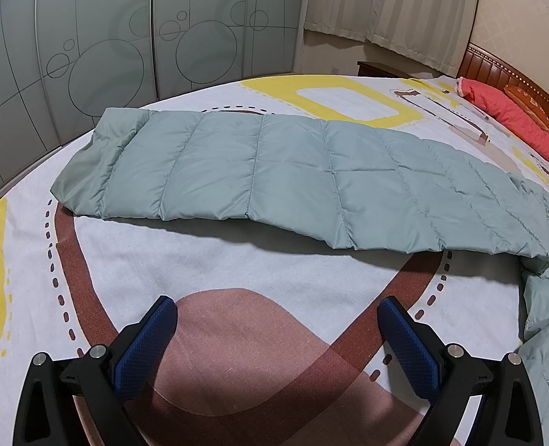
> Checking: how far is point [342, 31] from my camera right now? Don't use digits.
One hundred forty-five centimetres.
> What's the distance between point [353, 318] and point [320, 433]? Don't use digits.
Five centimetres.
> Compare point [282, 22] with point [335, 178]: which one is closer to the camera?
Point [335, 178].
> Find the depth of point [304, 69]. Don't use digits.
One hundred ninety-six centimetres.
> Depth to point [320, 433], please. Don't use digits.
Seven centimetres.
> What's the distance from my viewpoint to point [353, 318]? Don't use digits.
Ten centimetres.
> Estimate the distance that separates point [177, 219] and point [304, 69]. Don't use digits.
Two hundred thirty-four centimetres.
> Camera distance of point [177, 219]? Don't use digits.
Thirteen centimetres.
